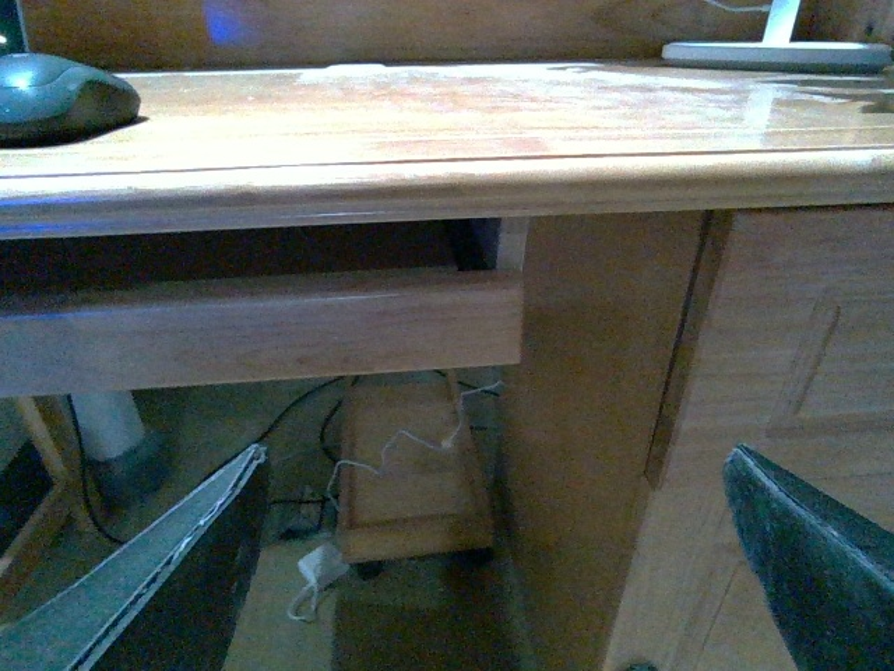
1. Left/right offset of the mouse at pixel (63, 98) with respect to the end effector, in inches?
7.8 in left
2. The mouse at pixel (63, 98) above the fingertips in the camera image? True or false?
true
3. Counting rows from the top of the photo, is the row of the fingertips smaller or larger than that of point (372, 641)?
smaller
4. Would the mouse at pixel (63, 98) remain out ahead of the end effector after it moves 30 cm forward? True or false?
false
